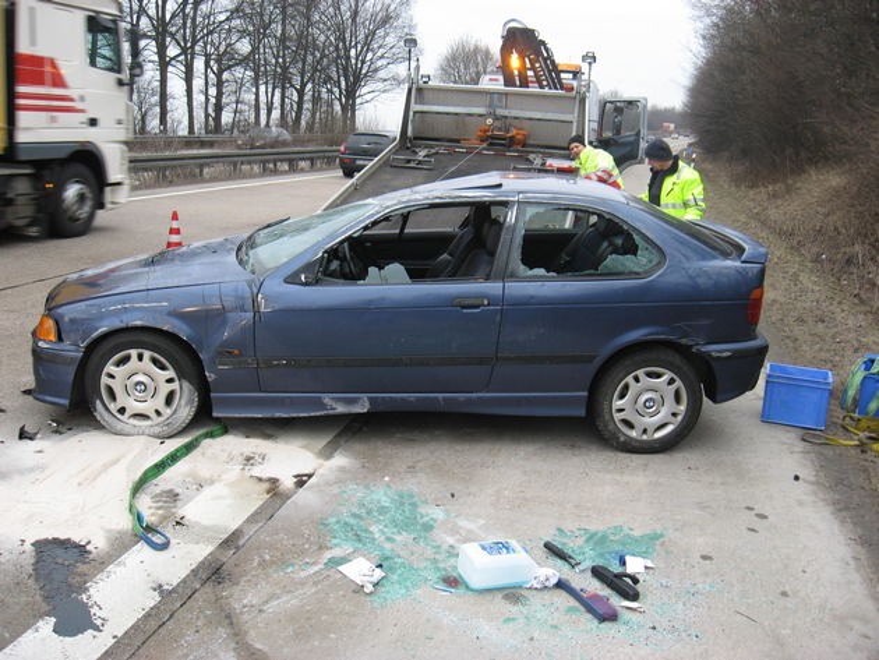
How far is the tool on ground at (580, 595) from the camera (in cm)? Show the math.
Endpoints: (533, 576), (618, 617)
True size ≈ 38.2 cm
Apparent size = sqrt((618 - 533)^2 + (617 - 576)^2) = 94 px
Focal length ≈ 870 px
Depth = focal length * true size / apparent size = 870 * 38.2 / 94 = 353.6 cm
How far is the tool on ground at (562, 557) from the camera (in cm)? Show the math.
Endpoints: (543, 542), (584, 570)
True size ≈ 21.9 cm
Apparent size = sqrt((584 - 543)^2 + (570 - 542)^2) = 50 px
Depth = focal length * true size / apparent size = 870 * 21.9 / 50 = 381.1 cm
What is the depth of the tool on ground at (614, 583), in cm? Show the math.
Endpoints: (593, 565), (639, 599)
True size ≈ 24.1 cm
Apparent size = sqrt((639 - 593)^2 + (599 - 565)^2) = 57 px
Depth = focal length * true size / apparent size = 870 * 24.1 / 57 = 367.8 cm
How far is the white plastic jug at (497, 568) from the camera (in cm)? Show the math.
Endpoints: (458, 572), (537, 565)
True size ≈ 33.4 cm
Apparent size = sqrt((537 - 458)^2 + (572 - 565)^2) = 79 px
Depth = focal length * true size / apparent size = 870 * 33.4 / 79 = 367.8 cm
